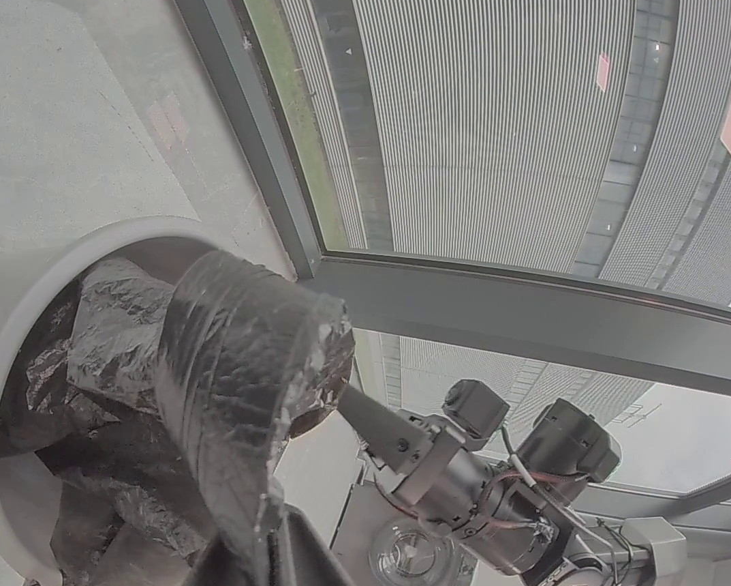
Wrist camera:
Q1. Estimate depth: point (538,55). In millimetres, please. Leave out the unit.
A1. 439

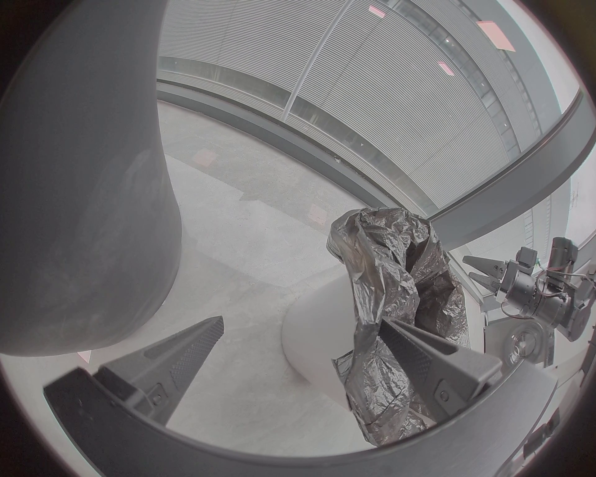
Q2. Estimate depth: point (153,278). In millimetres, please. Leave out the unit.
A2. 148

